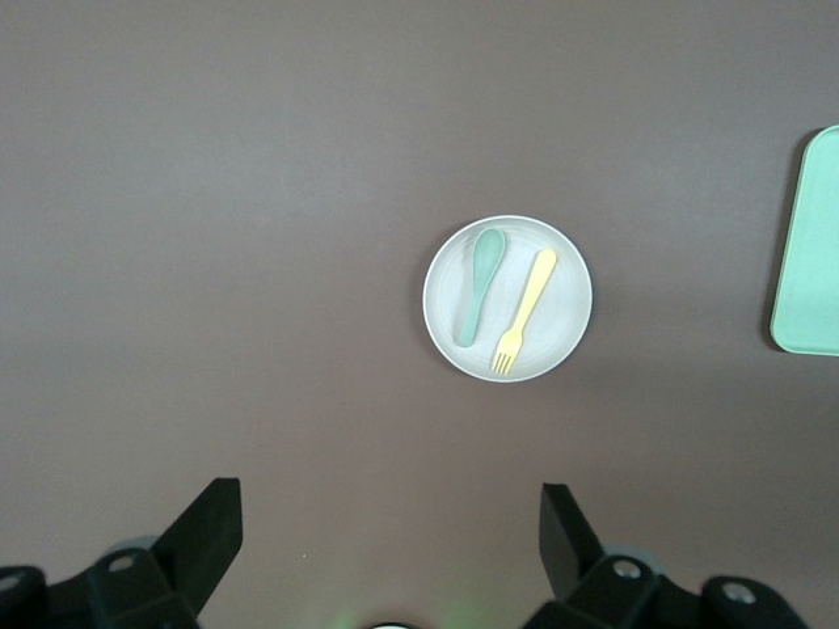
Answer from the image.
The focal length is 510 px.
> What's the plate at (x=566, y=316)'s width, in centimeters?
20.2 cm
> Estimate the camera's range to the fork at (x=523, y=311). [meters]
0.618 m
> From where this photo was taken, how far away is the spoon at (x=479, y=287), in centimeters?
61.0 cm
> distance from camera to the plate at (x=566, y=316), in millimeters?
619 mm
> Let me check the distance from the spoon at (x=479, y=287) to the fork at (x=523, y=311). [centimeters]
6.2 cm
